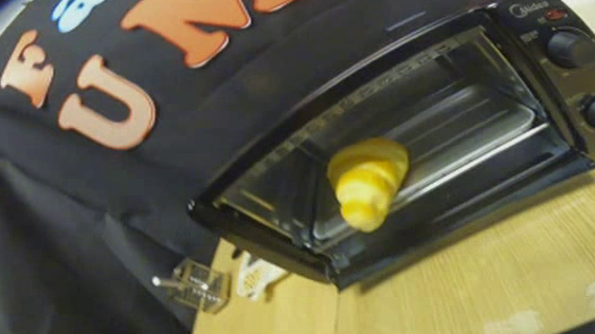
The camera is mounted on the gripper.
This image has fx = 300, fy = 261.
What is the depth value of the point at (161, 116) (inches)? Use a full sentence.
The point at (161, 116) sits 26.9 inches from the camera.
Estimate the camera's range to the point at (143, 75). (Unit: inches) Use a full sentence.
From the viewpoint of this photo, the point at (143, 75) is 24.1 inches away.
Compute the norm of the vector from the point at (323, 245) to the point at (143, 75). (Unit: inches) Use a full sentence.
The distance from the point at (323, 245) to the point at (143, 75) is 23.3 inches.
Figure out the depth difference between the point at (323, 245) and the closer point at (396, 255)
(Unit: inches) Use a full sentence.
The point at (323, 245) sits deeper in the scene than the point at (396, 255), by 1.8 inches.
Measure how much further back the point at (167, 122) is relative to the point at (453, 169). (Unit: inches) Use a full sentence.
With the point at (453, 169) set to zero depth, the point at (167, 122) sits at 16.6 inches.
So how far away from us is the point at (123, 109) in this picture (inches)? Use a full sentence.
Looking through the camera, the point at (123, 109) is about 26.0 inches away.
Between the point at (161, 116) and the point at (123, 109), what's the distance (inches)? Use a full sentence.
The actual distance between the point at (161, 116) and the point at (123, 109) is close to 4.6 inches.
